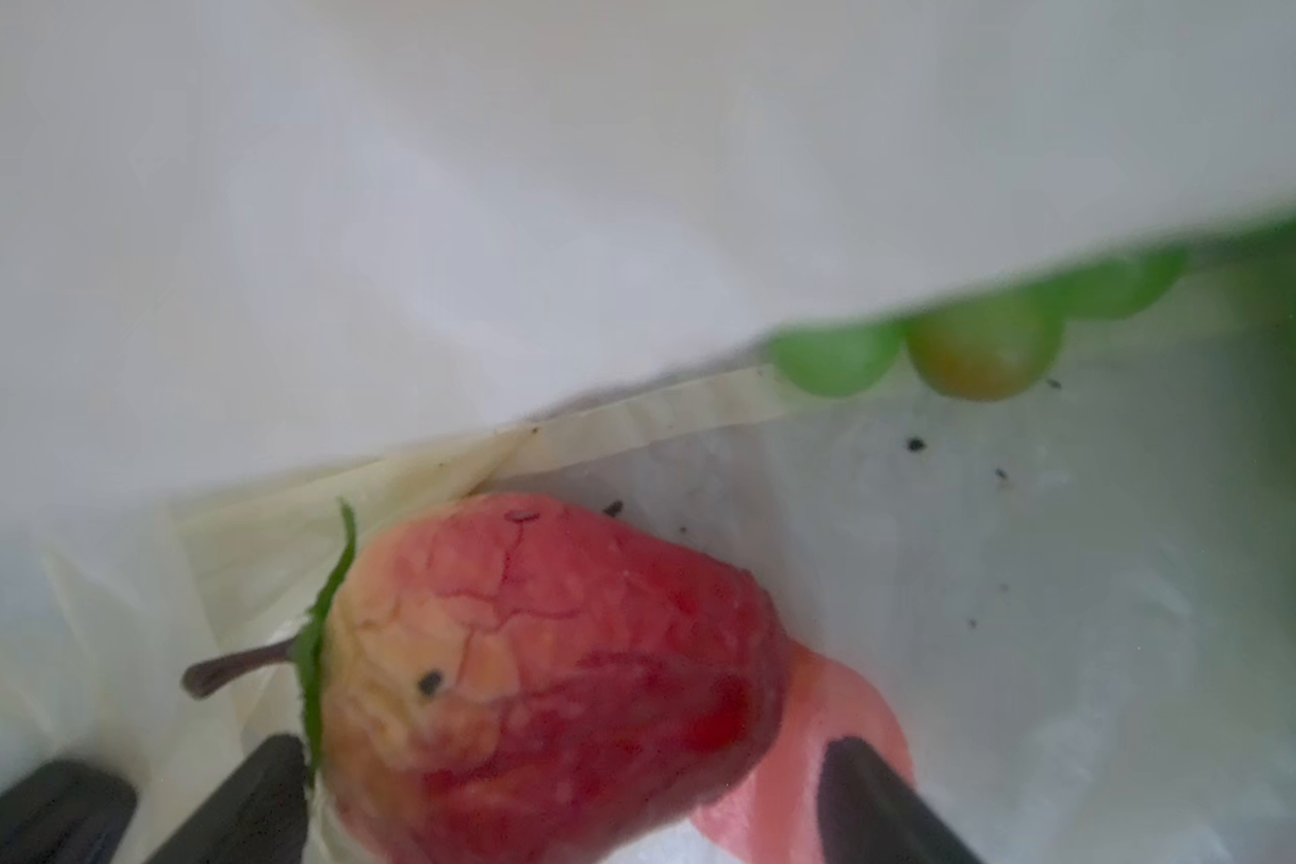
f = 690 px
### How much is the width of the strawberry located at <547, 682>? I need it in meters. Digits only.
0.06

